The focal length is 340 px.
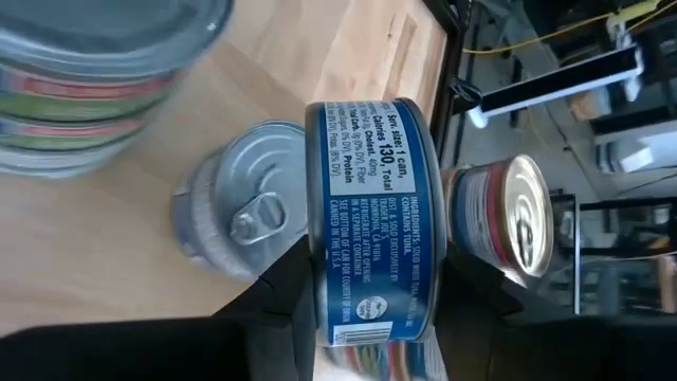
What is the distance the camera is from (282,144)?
0.18 metres

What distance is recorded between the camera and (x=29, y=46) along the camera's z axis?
7.1cm

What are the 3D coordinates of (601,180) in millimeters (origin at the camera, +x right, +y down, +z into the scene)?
(3075, -133, 4076)

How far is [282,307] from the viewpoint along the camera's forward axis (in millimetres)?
63

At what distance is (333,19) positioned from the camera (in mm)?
382

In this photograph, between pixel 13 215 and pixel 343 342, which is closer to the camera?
pixel 343 342

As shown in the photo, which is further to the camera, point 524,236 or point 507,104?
point 507,104

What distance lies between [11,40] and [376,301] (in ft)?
0.32

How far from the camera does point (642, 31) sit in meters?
2.62

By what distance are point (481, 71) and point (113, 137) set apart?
3.07 m

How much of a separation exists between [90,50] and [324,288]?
0.257ft

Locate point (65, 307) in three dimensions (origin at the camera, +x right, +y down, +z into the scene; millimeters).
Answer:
(-135, 56, 164)

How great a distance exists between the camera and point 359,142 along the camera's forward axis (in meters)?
0.09

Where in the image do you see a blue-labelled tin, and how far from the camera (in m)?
(369,221), 0.085 m

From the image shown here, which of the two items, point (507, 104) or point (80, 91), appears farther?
point (507, 104)

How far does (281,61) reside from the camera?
1.069 ft

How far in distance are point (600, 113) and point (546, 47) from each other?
1.07 meters

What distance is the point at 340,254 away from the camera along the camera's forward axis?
0.09m
